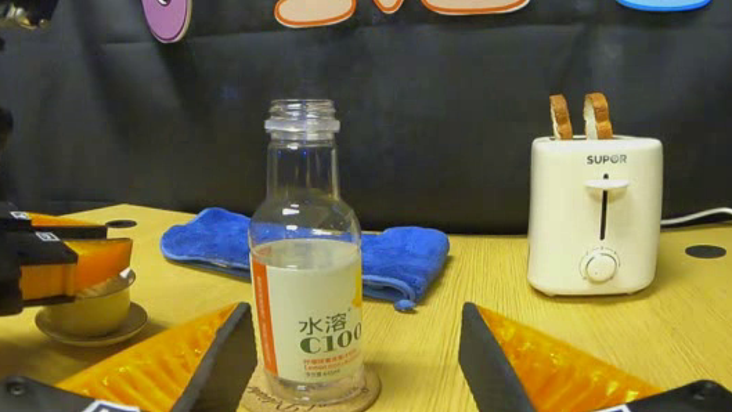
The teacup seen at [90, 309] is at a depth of 26.8 cm.
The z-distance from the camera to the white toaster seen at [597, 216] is 36.7 cm.
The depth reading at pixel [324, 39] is 56.5 cm.
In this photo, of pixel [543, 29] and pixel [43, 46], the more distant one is pixel [43, 46].
